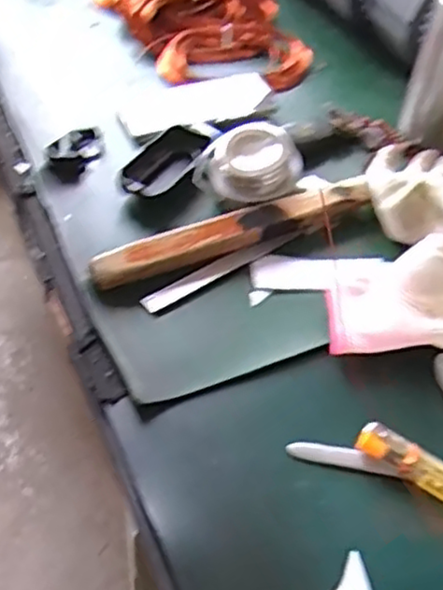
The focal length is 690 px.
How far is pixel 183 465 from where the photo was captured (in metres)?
0.466

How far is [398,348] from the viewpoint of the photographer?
530 mm

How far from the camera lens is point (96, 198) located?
0.644 m

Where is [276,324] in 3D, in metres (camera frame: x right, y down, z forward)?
(0.043, 0.023, 0.556)

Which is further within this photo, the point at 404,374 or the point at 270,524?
the point at 404,374

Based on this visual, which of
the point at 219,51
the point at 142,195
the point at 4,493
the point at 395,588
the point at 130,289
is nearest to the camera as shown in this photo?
the point at 395,588

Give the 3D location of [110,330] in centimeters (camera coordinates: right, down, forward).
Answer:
(-8.6, 2.7, 53.1)

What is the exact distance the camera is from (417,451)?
1.569 feet

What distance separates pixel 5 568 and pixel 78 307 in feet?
2.439

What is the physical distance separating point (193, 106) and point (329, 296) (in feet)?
0.951

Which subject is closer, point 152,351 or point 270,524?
point 270,524

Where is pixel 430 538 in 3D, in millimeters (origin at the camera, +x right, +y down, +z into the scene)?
(130, 152, 454)

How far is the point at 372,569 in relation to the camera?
0.435 meters

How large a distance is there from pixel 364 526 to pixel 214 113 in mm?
454

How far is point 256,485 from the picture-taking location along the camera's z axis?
0.467 metres

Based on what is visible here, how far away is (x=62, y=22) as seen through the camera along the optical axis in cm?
90.5

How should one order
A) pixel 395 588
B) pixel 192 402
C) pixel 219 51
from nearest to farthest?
pixel 395 588 → pixel 192 402 → pixel 219 51

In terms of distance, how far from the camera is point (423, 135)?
2.453 feet

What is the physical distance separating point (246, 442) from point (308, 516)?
0.210ft

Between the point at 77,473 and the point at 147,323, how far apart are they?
84.4cm

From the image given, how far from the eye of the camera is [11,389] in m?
1.426

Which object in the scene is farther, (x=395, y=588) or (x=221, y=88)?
(x=221, y=88)

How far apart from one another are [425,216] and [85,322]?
11.77 inches
